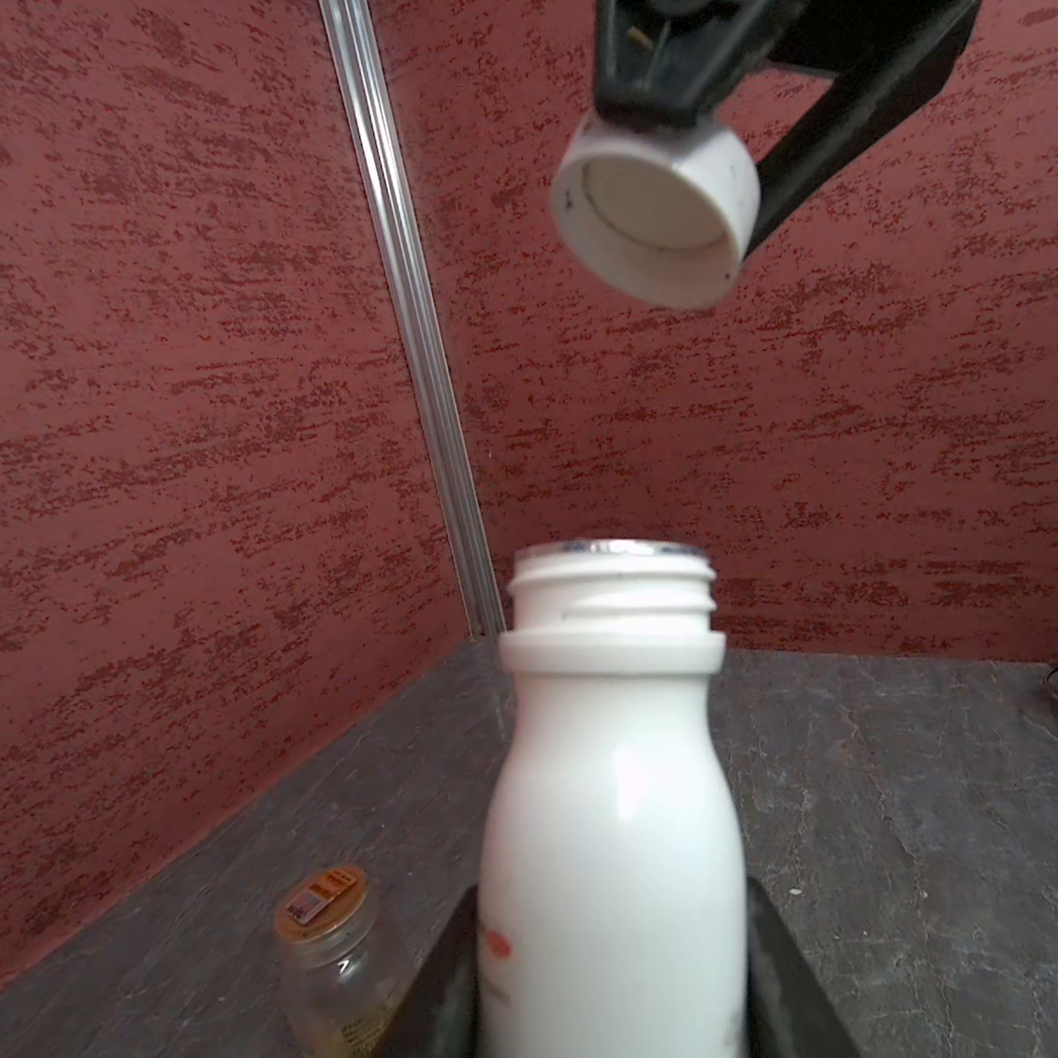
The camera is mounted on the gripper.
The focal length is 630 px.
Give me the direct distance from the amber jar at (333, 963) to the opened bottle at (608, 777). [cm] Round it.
25 centimetres

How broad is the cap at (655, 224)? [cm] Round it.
3 centimetres

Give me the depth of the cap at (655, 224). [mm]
97 millimetres

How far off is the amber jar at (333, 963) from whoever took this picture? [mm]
255 millimetres

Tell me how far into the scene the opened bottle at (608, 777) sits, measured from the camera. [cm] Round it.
7 centimetres

